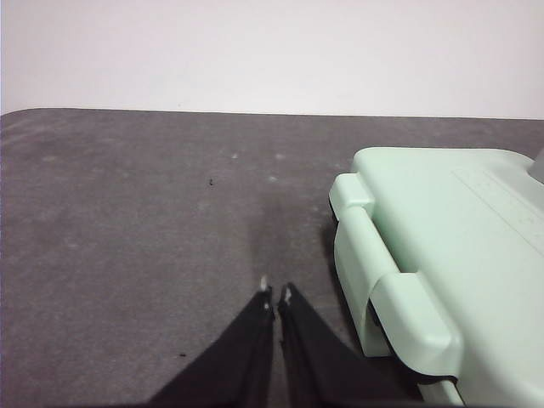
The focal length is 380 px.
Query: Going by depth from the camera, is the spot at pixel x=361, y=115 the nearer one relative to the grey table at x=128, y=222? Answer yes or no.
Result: No.
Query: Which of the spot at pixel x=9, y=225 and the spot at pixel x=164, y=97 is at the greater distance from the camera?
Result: The spot at pixel x=164, y=97.
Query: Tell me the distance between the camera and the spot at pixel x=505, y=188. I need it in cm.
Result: 28.9 cm.
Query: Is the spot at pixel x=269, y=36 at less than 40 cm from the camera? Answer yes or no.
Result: No.
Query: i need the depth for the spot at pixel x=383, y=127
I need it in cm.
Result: 67.1 cm.
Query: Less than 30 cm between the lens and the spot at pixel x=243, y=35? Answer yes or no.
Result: No.
